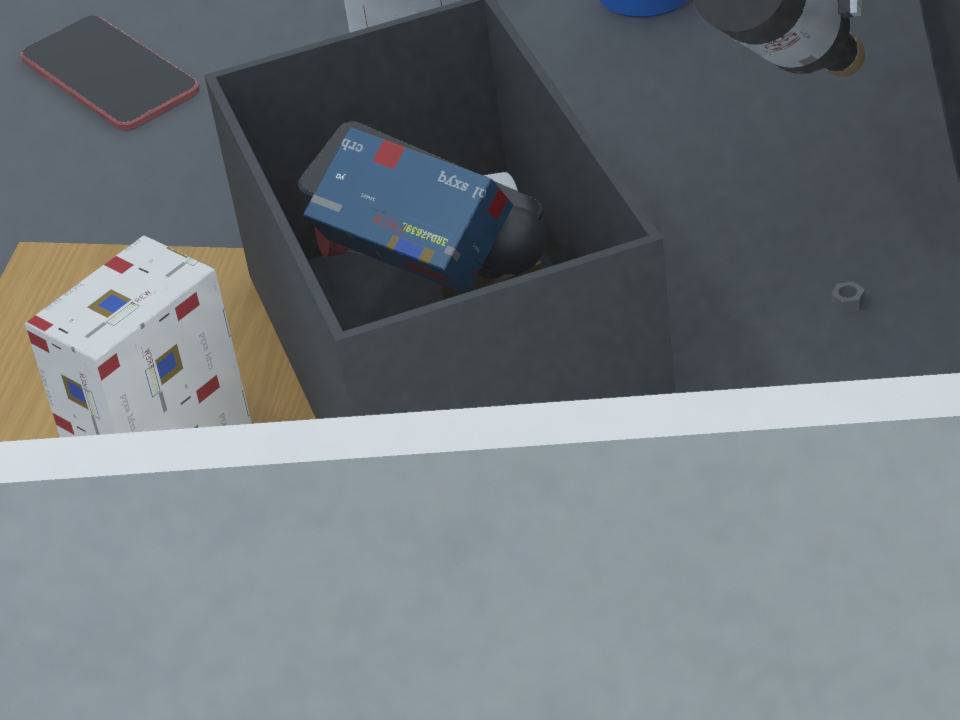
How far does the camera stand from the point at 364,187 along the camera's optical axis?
1.482m

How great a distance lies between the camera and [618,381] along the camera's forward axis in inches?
57.47

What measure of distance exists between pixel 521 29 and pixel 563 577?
1.138 metres

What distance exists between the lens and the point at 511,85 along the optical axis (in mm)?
1620

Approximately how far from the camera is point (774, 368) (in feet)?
5.135

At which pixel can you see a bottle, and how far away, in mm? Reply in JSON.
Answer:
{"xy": [790, 33], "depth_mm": 1475}

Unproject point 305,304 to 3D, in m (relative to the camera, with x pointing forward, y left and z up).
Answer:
(1.447, 0.104, 0.033)

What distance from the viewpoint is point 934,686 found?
842 millimetres

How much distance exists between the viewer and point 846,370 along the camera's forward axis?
1.556 meters

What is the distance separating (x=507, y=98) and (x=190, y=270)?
30.2 centimetres

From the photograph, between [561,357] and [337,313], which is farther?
[337,313]

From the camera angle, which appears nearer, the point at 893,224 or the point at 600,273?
the point at 600,273

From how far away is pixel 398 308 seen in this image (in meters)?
1.648

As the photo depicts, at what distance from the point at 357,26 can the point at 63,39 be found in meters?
0.273

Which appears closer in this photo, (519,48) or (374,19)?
(519,48)

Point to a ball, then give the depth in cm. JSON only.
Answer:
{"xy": [517, 243], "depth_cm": 148.4}

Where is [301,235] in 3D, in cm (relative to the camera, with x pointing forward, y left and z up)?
(168.6, 12.4, 8.7)

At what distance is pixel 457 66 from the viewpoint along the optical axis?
1.645 m

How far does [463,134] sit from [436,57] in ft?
0.225
